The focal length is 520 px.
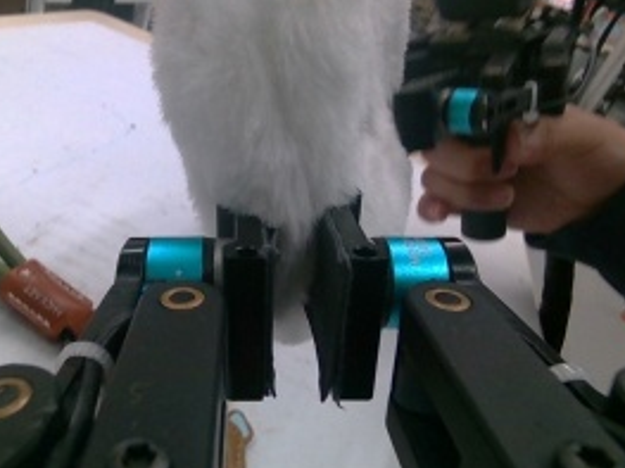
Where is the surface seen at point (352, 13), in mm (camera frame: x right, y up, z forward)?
(7, 39, 92)

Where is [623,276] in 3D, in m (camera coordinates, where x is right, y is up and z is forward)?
(0.179, -0.024, 0.330)

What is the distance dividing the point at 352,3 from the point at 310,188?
3.4 cm

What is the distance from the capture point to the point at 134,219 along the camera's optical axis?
0.279 metres

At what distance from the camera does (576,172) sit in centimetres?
29.3

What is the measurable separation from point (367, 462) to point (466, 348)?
161mm

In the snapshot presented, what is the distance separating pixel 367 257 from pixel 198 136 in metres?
0.039

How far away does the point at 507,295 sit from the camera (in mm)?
369

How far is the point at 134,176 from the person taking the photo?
1.033 feet

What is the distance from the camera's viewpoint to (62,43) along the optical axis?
0.462 metres

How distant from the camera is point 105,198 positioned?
0.931ft

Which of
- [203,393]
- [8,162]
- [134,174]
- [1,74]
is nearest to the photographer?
[203,393]

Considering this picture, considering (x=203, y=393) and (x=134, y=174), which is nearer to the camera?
(x=203, y=393)

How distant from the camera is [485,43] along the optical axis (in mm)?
247

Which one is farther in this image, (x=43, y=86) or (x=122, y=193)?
(x=43, y=86)

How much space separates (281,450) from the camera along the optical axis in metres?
0.197

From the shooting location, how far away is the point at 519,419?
0.056 metres

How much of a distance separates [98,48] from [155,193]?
0.887 ft

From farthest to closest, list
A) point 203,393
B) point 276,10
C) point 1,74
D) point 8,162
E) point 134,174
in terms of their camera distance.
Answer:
point 1,74
point 134,174
point 8,162
point 276,10
point 203,393

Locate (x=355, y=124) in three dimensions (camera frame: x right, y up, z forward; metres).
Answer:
(0.008, 0.021, 0.099)

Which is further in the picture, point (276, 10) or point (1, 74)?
point (1, 74)

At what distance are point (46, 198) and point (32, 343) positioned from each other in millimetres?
103
